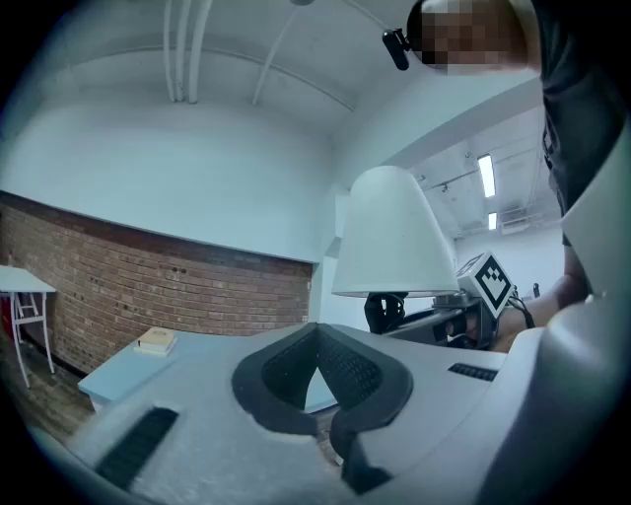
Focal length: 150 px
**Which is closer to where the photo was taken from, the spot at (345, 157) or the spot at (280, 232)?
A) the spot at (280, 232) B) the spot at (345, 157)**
A

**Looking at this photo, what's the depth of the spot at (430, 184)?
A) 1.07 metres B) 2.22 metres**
B

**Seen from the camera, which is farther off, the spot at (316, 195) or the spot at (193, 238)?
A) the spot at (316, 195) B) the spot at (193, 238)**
A

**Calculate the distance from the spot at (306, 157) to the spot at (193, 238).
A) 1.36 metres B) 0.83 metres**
A

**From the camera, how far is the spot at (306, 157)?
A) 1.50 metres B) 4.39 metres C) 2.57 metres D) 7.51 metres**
A

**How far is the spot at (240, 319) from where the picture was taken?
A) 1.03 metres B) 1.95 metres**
A

